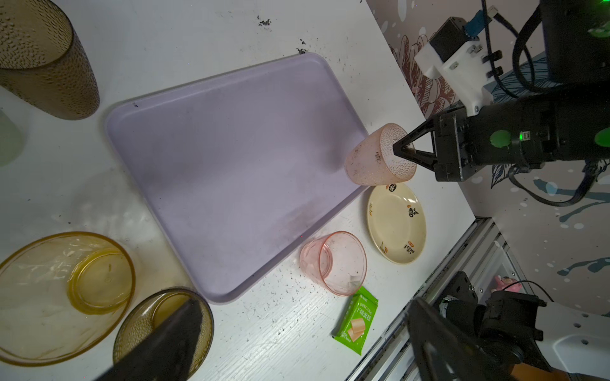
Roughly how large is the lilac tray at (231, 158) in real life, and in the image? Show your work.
True size ≈ 38.5 cm
Edges: (154, 215), (347, 99)
Size in the image = sqrt((347 - 154)^2 + (215 - 99)^2) = 225 px
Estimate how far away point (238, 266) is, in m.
0.289
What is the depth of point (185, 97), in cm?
31.1
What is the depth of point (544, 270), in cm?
53.6
